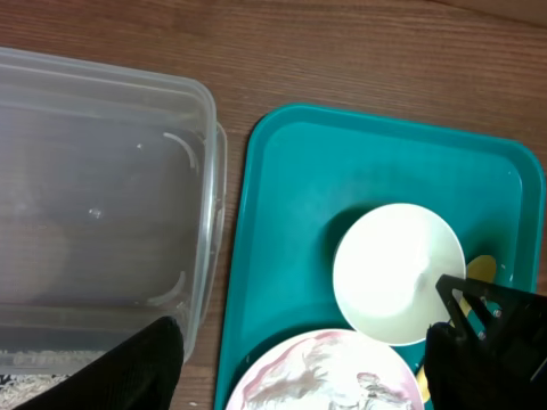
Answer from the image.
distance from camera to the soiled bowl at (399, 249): 0.345 meters
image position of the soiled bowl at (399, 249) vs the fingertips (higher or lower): Higher
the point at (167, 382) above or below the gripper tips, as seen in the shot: Below
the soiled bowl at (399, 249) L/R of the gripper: Right
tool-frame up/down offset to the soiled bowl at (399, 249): Down 0.117 meters
